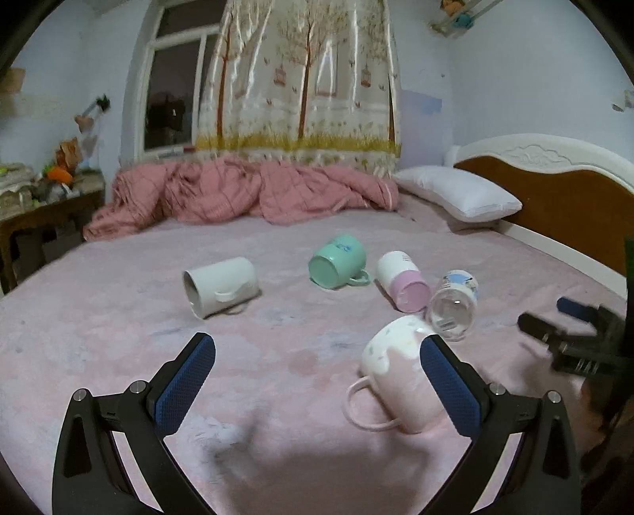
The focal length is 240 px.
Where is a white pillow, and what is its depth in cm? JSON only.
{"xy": [472, 199], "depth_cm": 78.7}
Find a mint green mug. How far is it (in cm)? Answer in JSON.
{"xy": [337, 263], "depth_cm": 43.9}
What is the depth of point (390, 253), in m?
0.44
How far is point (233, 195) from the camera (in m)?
0.96
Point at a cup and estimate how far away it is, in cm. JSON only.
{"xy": [216, 287], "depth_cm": 33.5}
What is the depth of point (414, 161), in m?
1.39
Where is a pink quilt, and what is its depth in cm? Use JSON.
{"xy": [225, 188], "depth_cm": 96.6}
